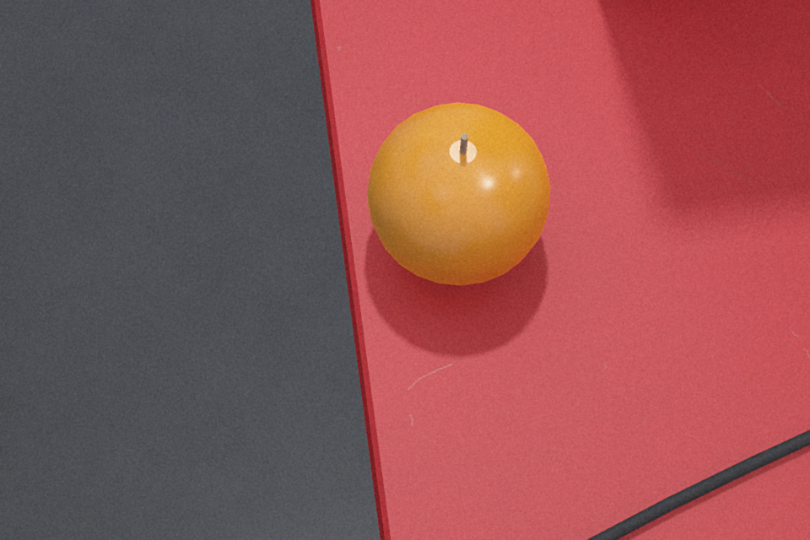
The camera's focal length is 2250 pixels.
Could you tell me how far apart point x=405, y=194 and point x=407, y=139 really are?
Answer:
Just about 21mm.
Check if point x=180, y=445 is closer to camera than point x=405, y=194. Reply YES or NO.
Answer:
NO
Point x=75, y=126 farther than point x=407, y=139 by?
Answer:
About 955mm further away.
Could you estimate how far point x=677, y=530 is from the camera?
Answer:
It's roughly 785mm from the lens.
Can you tell how far point x=647, y=515 is from the camera?
Answer:
782mm, roughly.
